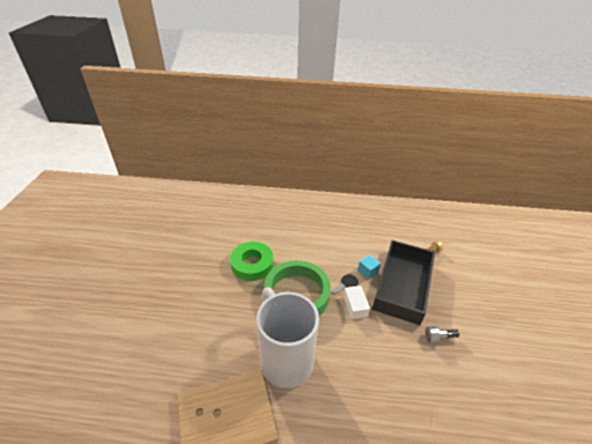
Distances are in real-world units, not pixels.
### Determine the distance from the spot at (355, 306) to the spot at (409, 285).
4.3 inches

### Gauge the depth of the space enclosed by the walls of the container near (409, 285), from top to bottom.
1.0 inches

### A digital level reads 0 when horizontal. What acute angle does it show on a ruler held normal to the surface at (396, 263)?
90°

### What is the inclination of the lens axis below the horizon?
42°

